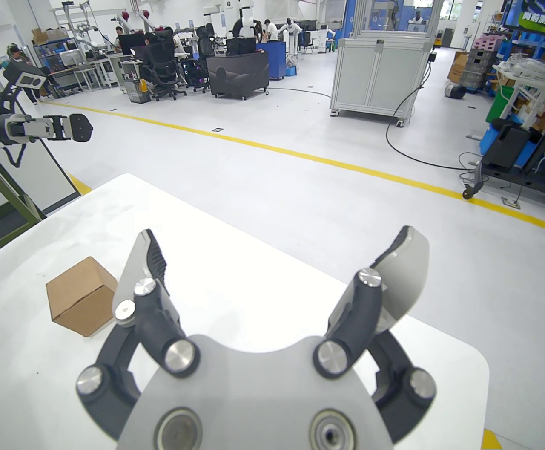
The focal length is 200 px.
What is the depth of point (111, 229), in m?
0.502
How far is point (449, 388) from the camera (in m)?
0.244
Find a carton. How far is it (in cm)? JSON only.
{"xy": [81, 294], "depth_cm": 29.5}
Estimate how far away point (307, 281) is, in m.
0.379
